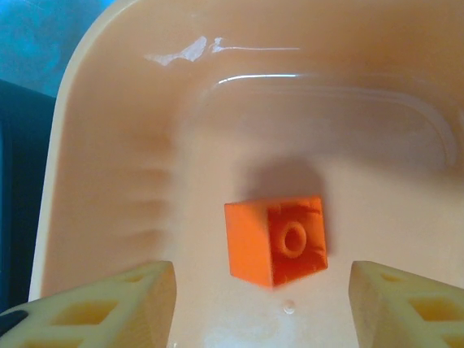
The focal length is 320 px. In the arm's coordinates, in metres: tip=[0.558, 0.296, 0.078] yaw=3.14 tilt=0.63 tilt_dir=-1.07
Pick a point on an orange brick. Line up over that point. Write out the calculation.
Orange brick: pixel (277, 246)
Going straight down, the gripper lands at: (288, 255)
Gap right in the picture ≈ -0.004 m
Gap up in the picture ≈ 0.003 m
Picture right, in the arm's axes = (cos(yaw), sin(yaw)) = (cos(3.14), sin(3.14)) = (-1.000, 0.002)
Picture up, in the arm's axes = (-sin(yaw), cos(yaw)) = (-0.002, -1.000)
Move = gap right × picture right + gap up × picture up = -0.004 × (-1.000, 0.002) + 0.003 × (-0.002, -1.000) = (0.004, -0.003) m
Target = tip + move = (0.558, 0.296) + (0.004, -0.003) = (0.562, 0.293) m
Distance to move = √(0.004² + (-0.003)²) = 0.005 m
Lined up already (within 0.02 m)? 0.005 < 0.02, so yes
